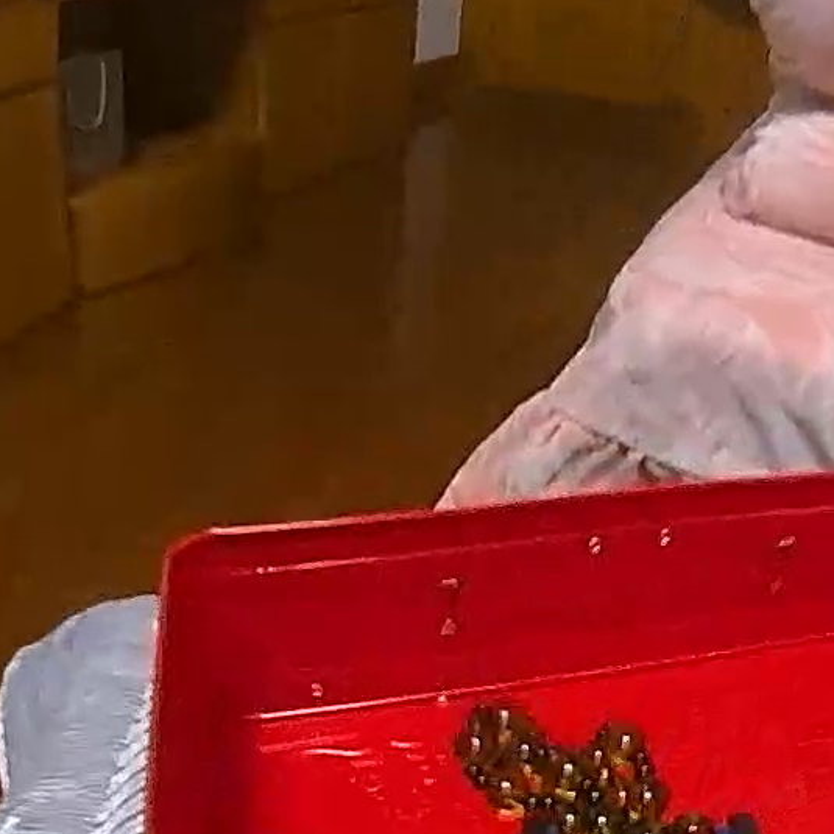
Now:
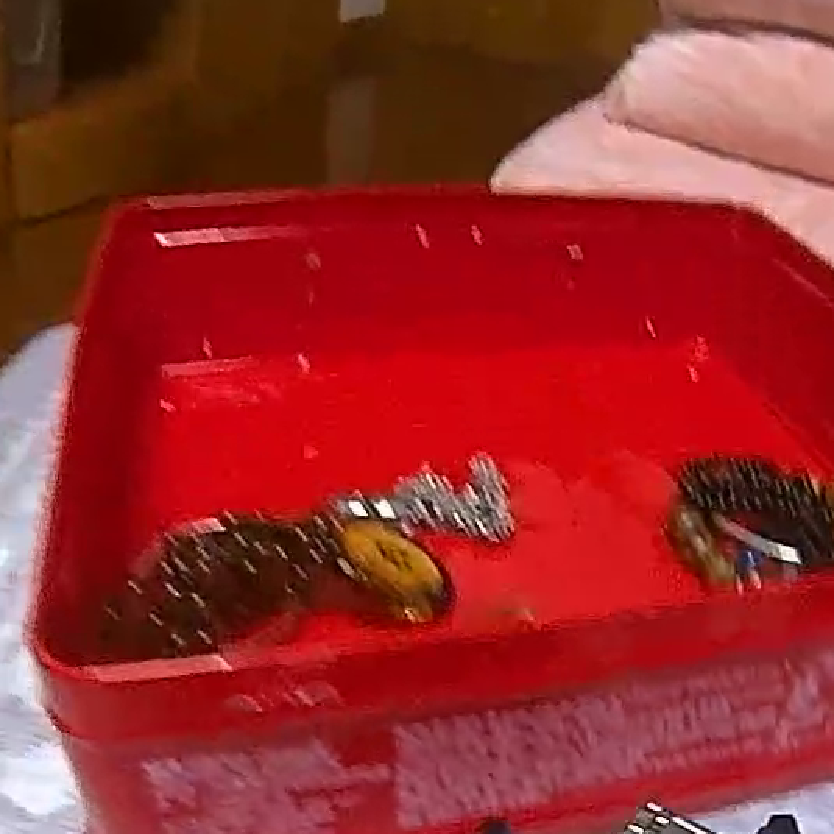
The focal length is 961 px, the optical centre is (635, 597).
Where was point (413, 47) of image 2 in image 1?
[491, 88]
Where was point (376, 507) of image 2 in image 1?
out of view
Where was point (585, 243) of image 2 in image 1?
[794, 533]
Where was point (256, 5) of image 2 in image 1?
[328, 56]
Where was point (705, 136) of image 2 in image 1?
out of view
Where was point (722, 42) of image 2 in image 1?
out of view
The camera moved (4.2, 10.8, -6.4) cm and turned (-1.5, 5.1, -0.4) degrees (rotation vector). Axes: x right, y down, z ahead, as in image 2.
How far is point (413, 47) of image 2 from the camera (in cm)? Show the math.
In image 1: (491, 88)
Lens distortion: too large to triangulate
Estimated depth ~ 318.2 cm
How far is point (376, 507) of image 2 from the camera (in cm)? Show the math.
In image 1: out of view, so can't triangulate
Estimated depth ~ 26.7 cm
